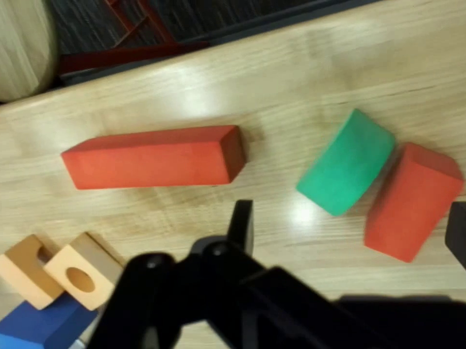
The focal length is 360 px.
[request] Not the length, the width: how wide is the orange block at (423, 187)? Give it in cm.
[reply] 4.4 centimetres
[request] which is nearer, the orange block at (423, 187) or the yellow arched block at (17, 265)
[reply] The orange block
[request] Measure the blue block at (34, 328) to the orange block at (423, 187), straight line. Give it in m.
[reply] 0.447 metres
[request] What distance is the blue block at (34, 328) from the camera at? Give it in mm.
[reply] 406 millimetres
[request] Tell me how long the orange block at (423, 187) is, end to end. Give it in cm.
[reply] 8.1 centimetres
